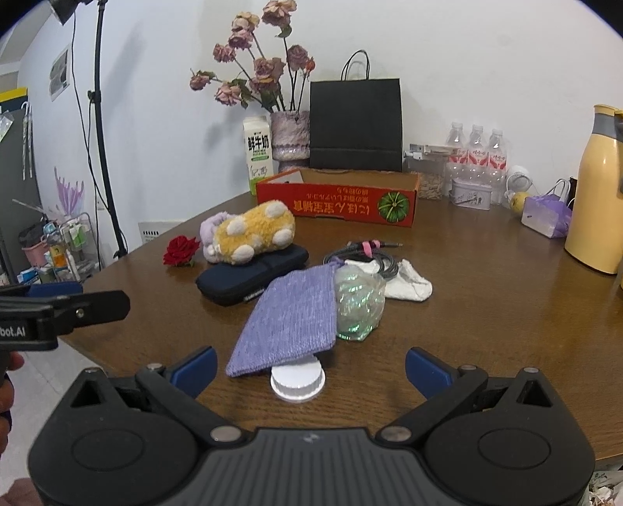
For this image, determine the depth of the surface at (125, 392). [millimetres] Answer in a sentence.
That's 72mm.

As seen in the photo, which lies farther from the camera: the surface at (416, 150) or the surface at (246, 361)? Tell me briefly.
the surface at (416, 150)

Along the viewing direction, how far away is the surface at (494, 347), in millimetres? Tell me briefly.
Around 226mm.

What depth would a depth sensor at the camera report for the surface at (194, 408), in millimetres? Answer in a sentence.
I'd say 64mm.

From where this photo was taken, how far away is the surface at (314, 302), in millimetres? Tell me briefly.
230mm.

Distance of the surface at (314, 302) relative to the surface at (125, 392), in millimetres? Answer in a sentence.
I'd say 170mm.

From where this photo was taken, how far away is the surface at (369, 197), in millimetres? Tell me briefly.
Close to 506mm.

